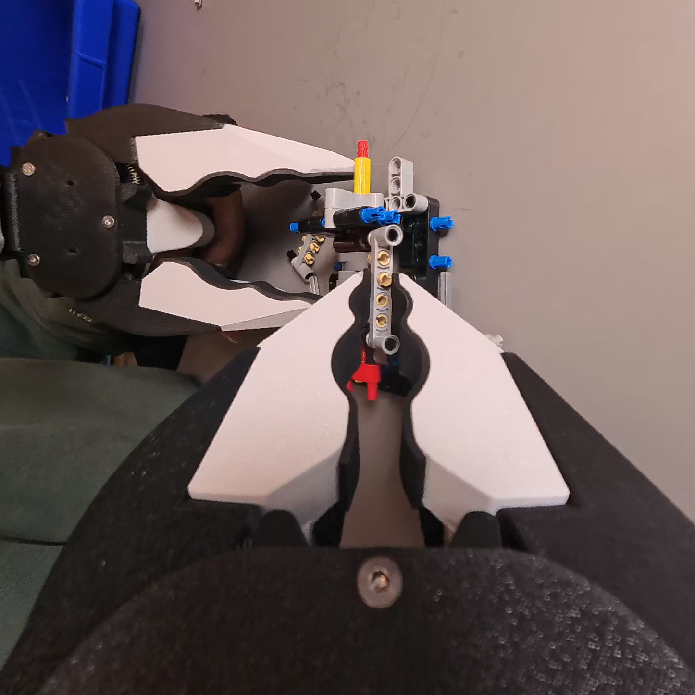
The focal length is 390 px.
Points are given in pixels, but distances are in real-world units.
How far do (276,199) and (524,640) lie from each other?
0.25 m

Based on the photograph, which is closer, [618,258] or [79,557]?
[79,557]

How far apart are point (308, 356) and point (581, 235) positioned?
0.335 ft

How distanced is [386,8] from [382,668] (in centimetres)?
22.8

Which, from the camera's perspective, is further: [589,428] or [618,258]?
[618,258]

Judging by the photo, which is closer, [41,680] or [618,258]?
[41,680]

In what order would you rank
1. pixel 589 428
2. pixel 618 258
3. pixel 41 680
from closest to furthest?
pixel 41 680 → pixel 589 428 → pixel 618 258

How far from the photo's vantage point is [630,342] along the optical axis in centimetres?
11.8

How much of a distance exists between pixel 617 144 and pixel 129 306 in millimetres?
212

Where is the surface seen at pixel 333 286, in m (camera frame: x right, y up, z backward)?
(-0.006, 0.032, -0.188)

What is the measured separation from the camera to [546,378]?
0.14 m

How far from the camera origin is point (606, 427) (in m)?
0.13

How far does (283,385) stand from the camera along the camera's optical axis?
3.43 inches

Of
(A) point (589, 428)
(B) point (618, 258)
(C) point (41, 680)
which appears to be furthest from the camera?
(B) point (618, 258)

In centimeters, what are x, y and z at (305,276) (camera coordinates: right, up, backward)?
(-2.3, 4.5, -22.9)

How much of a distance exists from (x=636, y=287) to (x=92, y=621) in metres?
0.15

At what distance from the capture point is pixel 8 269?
340 millimetres

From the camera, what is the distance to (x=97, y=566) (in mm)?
61

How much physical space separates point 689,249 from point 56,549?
0.32 metres

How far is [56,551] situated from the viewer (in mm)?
241

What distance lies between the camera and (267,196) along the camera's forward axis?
0.25m

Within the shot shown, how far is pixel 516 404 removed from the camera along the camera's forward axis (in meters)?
0.08

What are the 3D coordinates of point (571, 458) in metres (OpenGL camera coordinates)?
(0.041, -0.019, -0.068)
